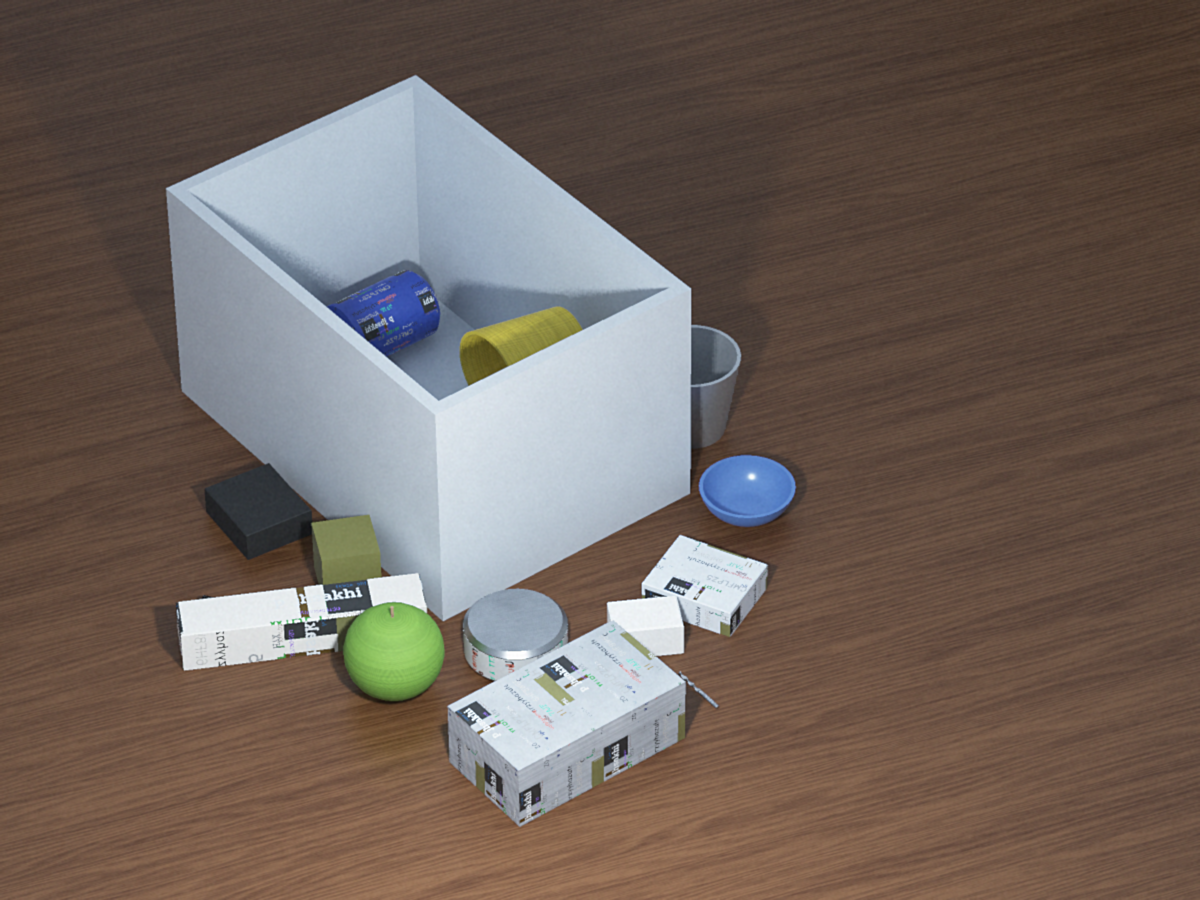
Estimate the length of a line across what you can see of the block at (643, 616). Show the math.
True size ≈ 4.2 cm
Edges: (642, 599), (647, 648)
Size in the image = √((647 - 642)² + (648 - 599)²) = 49 px
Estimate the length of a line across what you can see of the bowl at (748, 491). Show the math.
True size ≈ 7.9 cm
Edges: (700, 491), (794, 491)
Size in the image = 794 - 700 = 94 px
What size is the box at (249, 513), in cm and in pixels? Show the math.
True size ≈ 7.0 cm
Edges: (219, 526), (297, 495)
Size in the image = √((297 - 219)² + (526 - 495)²) = 84 px
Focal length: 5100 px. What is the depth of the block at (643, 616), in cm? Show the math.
Depth = focal length · true size / size in the image = 5100 · 4.2 / 49 = 437.1 cm
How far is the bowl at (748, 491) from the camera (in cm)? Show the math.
Depth = focal length · true size / size in the image = 5100 · 7.9 / 94 = 428.6 cm
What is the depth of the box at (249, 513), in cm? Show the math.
Depth = focal length · true size / size in the image = 5100 · 7.0 / 84 = 425.0 cm
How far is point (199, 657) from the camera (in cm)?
413.6
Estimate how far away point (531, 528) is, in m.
4.197
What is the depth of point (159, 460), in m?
4.346
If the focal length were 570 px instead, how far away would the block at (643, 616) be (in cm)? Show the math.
Depth = focal length · true size / size in the image = 570 · 4.2 / 49 = 48.9 cm
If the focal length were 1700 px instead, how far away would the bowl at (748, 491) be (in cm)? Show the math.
Depth = focal length · true size / size in the image = 1700 · 7.9 / 94 = 142.9 cm
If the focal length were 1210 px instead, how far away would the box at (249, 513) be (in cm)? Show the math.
Depth = focal length · true size / size in the image = 1210 · 7.0 / 84 = 100.8 cm
